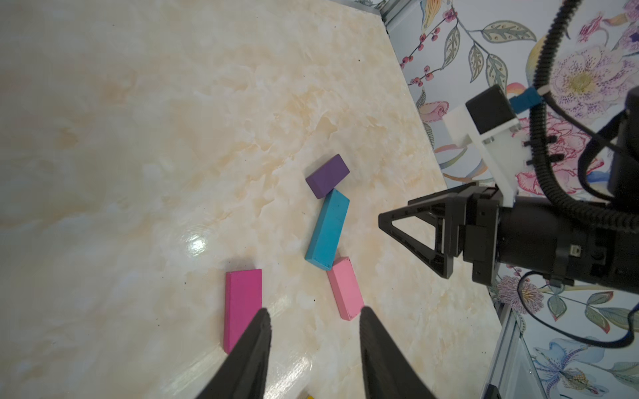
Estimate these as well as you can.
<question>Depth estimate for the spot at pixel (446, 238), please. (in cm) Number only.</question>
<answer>17.4</answer>
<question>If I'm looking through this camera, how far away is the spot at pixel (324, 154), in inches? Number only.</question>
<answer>12.1</answer>
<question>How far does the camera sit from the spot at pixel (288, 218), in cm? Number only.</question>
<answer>25.3</answer>
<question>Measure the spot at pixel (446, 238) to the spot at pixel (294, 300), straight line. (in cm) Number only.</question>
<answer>15.6</answer>
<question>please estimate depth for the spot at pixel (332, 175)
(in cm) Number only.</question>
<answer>28.8</answer>
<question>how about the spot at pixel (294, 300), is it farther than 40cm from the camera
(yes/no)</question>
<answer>no</answer>
